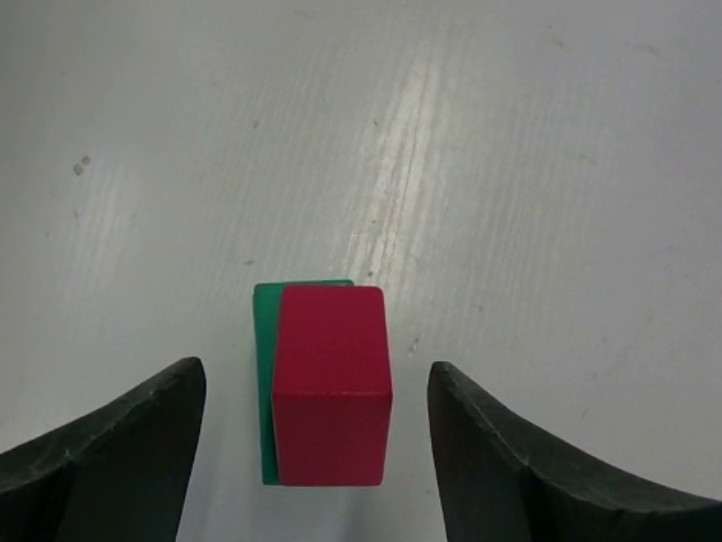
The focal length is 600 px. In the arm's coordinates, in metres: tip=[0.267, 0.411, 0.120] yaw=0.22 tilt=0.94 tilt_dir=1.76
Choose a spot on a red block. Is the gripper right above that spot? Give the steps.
Red block: pixel (331, 386)
Where the gripper would land: (312, 374)
Error right in the image ≈ 0.004 m
Error up in the image ≈ -0.003 m
Image right, in the arm's axes = (cos(yaw), sin(yaw)) = (cos(0.22), sin(0.22)) = (0.976, 0.218)
Image up, in the arm's axes = (-sin(yaw), cos(yaw)) = (-0.218, 0.976)
Move = error right × image right + error up × image up = 0.004 × (0.976, 0.218) + (-0.003) × (-0.218, 0.976) = (0.005, -0.002) m
Goal = tip + move = (0.267, 0.411) + (0.005, -0.002) = (0.272, 0.409) m
Length of the move = √(0.005² + (-0.002)²) = 0.005 m
Lined up (within 0.02 m)? 0.005 < 0.02, so yes
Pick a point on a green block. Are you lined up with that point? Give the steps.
Green block: pixel (266, 300)
Where the gripper would land: (312, 374)
Error right in the image ≈ -0.015 m
Error up in the image ≈ 0.021 m
Image right, in the arm's axes = (cos(yaw), sin(yaw)) = (cos(0.22), sin(0.22)) = (0.976, 0.218)
Image up, in the arm's axes = (-sin(yaw), cos(yaw)) = (-0.218, 0.976)
Move = error right × image right + error up × image up = -0.015 × (0.976, 0.218) + 0.021 × (-0.218, 0.976) = (-0.019, 0.017) m
Goal = tip + move = (0.267, 0.411) + (-0.019, 0.017) = (0.248, 0.428) m
Length of the move = √((-0.019)² + 0.017²) = 0.025 m
Lined up (within 0.02 m)? 0.025 ≥ 0.02, so no
